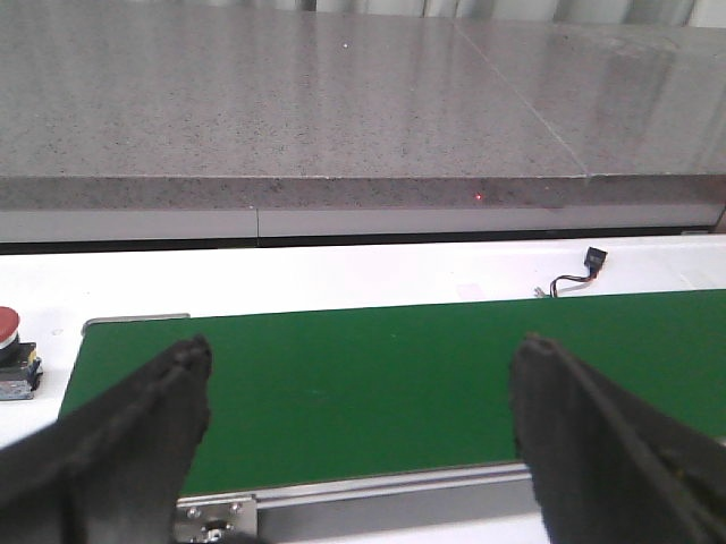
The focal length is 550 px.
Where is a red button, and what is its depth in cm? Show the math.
Pixel: (8, 316)
Edge pixels: (9, 308), (9, 338)
Size in pixels = 338 − 308 = 30 px
True size ≈ 2.4 cm
Distance from the camera = focal length × true size / size in pixels = 550 × 2.4 / 30 = 44.0 cm
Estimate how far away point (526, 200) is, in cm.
64.5
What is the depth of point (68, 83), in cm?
72.3
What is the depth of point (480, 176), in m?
0.617
